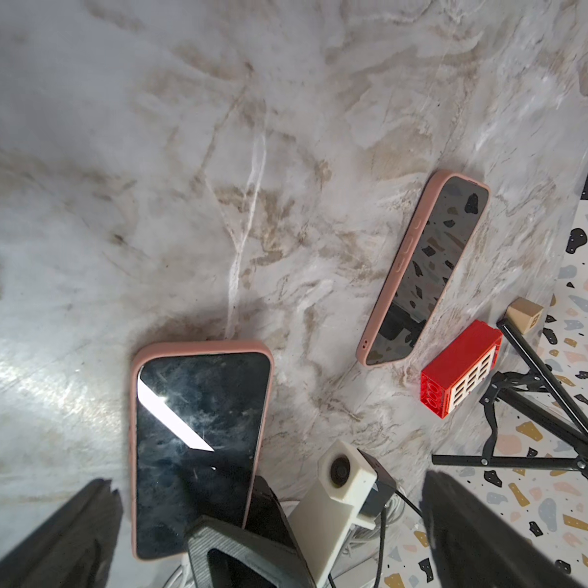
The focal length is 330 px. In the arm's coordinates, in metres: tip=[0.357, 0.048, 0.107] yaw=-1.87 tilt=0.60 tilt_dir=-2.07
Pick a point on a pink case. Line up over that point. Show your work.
Pink case: at (203, 348)
Spot straight below the gripper: (163, 321)
Gap right in the image ~ 0.013 m
Gap up in the image ~ -0.013 m
Image right, in the arm's axes = (cos(yaw), sin(yaw)) = (cos(-1.87), sin(-1.87)) = (-0.295, -0.956)
Image up, in the arm's axes = (-sin(yaw), cos(yaw)) = (0.956, -0.295)
Move = gap right * image right + gap up * image up = 0.013 * (-0.295, -0.956) + (-0.013) * (0.956, -0.295) = (-0.016, -0.009) m
Goal = tip + move = (0.357, 0.048) + (-0.016, -0.009) = (0.341, 0.039) m
Length of the move = sqrt((-0.016)**2 + (-0.009)**2) = 0.018 m
Lined up to begin with (within 0.02 m)? 0.018 < 0.02, so yes
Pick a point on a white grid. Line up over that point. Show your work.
White grid: at (474, 376)
Spot straight below the gripper: (163, 321)
Gap right in the image ~ 0.321 m
Gap up in the image ~ -0.178 m
Image right, in the arm's axes = (cos(yaw), sin(yaw)) = (cos(-1.87), sin(-1.87)) = (-0.295, -0.956)
Image up, in the arm's axes = (-sin(yaw), cos(yaw)) = (0.956, -0.295)
Move = gap right * image right + gap up * image up = 0.321 * (-0.295, -0.956) + (-0.178) * (0.956, -0.295) = (-0.265, -0.254) m
Goal = tip + move = (0.357, 0.048) + (-0.265, -0.254) = (0.092, -0.206) m
Length of the move = sqrt((-0.265)**2 + (-0.254)**2) = 0.367 m
Lined up to begin with (within 0.02 m)? 0.367 >= 0.02, so no
